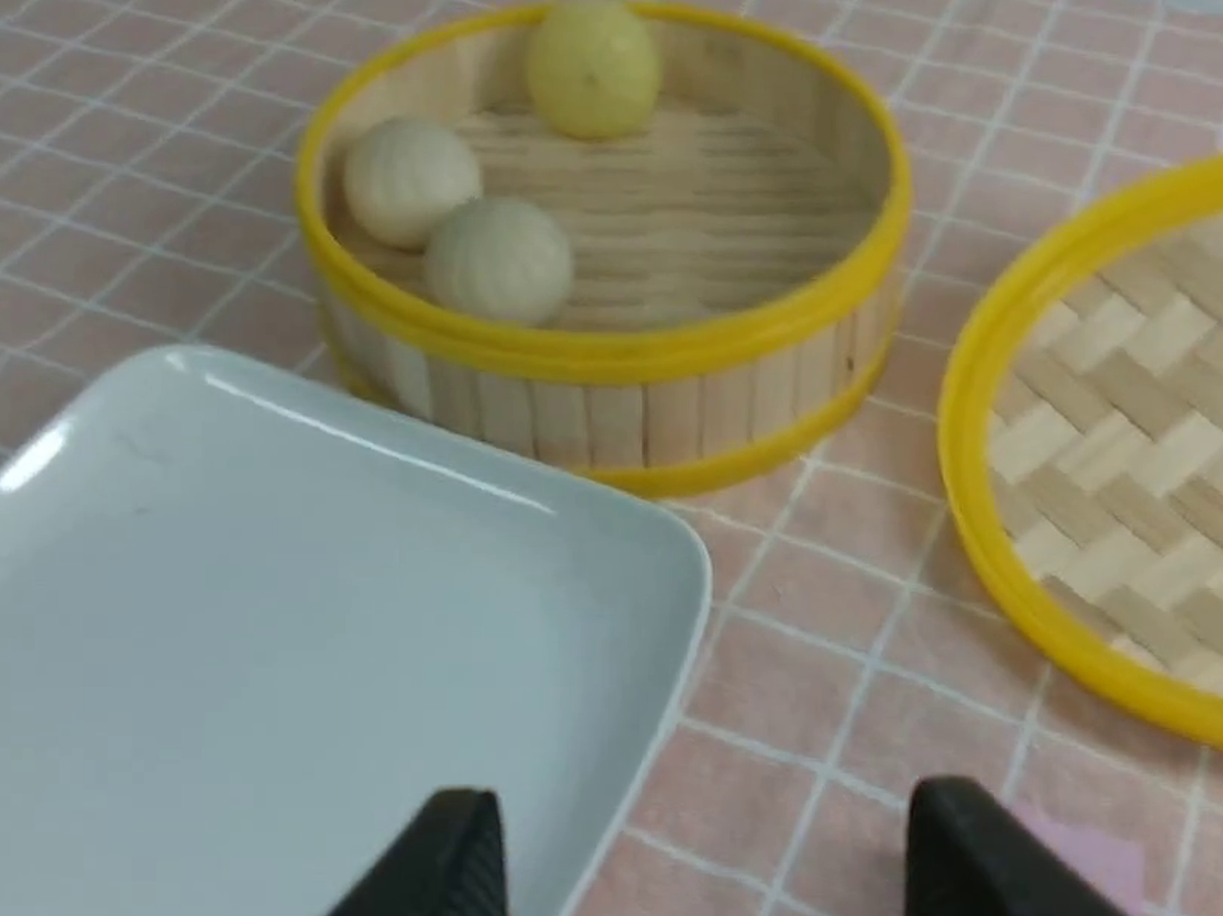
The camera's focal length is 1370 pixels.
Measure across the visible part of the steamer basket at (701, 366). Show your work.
Physical size ≈ 23.0 cm
Opposite edges: (309, 128), (896, 325)
Size in the image = √((896 - 309)² + (325 - 128)²) = 619 px
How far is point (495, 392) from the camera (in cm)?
44.7
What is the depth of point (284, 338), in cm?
53.5
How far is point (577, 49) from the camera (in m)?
0.55
